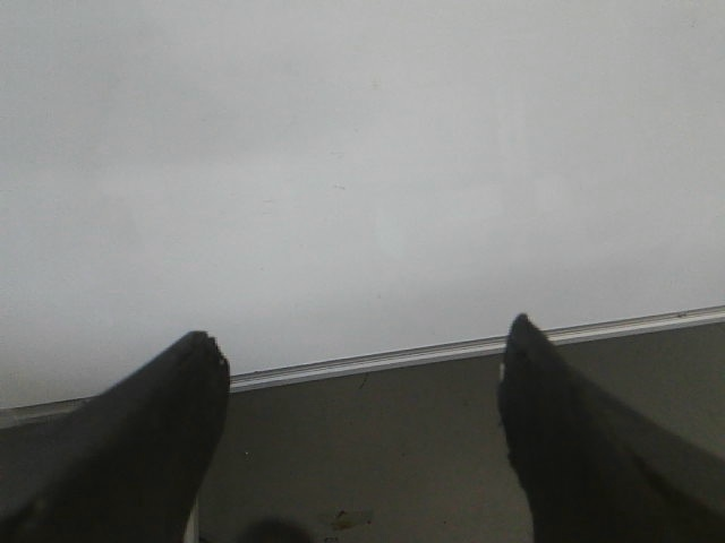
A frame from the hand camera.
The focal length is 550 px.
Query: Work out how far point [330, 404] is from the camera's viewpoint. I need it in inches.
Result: Close to 44.3 inches.
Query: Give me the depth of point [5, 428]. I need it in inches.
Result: 17.8 inches, roughly.
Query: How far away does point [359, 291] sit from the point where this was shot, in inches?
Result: About 16.4 inches.
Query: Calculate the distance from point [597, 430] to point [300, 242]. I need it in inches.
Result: Around 12.5 inches.
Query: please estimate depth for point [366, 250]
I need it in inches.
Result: It's roughly 15.6 inches from the lens.
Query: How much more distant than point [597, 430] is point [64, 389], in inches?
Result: Estimated 14.1 inches.
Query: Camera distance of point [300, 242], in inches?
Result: Maybe 15.2 inches.
